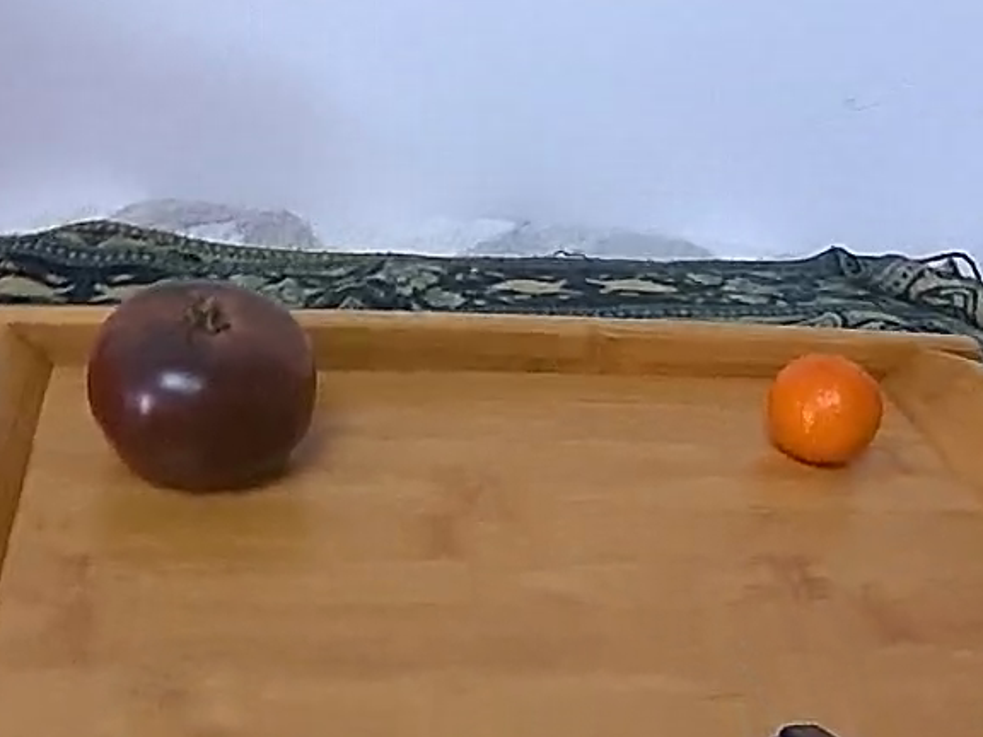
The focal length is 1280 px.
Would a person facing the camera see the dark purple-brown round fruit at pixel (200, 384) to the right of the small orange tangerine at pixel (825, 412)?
yes
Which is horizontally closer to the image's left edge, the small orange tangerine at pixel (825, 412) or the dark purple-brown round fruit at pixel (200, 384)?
the dark purple-brown round fruit
